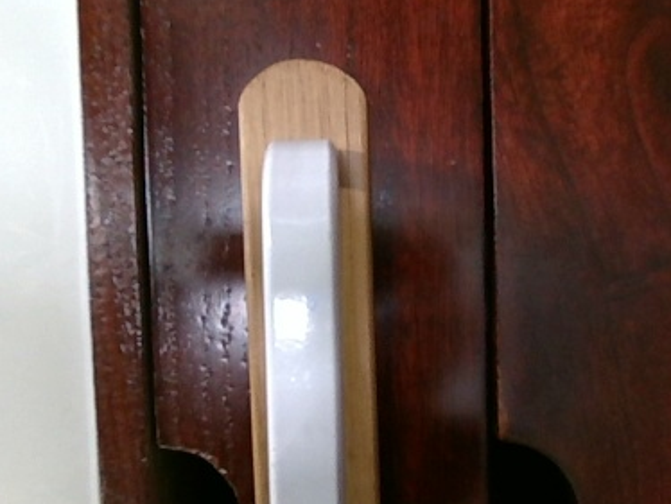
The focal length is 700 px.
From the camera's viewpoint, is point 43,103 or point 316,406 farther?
point 43,103

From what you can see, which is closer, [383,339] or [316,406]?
[316,406]

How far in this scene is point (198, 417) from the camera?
0.165 metres

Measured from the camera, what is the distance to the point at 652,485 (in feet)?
0.522

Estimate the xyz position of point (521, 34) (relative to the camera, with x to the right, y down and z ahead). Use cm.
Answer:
(4.2, -4.9, 16.0)

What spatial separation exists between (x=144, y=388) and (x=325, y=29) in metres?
0.094

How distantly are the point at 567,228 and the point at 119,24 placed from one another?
114mm

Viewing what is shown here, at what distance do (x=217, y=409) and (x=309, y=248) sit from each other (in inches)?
2.22

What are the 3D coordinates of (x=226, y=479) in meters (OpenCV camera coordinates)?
(-0.026, 0.055, 0.165)

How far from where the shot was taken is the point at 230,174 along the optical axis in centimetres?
16.5

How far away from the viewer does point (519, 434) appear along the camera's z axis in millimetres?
160

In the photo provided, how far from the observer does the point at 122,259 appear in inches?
6.55

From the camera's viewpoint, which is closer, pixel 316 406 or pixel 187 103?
pixel 316 406

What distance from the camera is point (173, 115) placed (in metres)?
0.166

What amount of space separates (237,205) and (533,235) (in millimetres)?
69

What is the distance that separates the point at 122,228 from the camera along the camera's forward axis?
166mm

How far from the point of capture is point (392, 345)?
0.161m

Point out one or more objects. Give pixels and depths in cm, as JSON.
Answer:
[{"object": "white handle", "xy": [307, 350], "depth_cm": 13.0}, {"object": "pale wood strip", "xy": [363, 330], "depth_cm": 15.3}]
